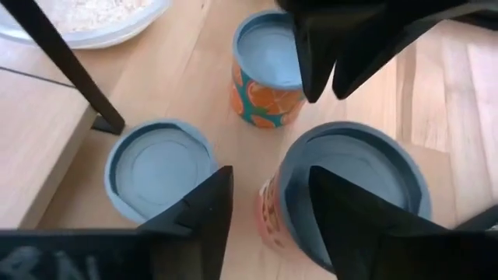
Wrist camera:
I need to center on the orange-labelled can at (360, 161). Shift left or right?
right
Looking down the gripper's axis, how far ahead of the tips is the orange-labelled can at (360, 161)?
approx. 11 millimeters
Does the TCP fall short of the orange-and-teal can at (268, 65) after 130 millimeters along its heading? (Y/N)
N
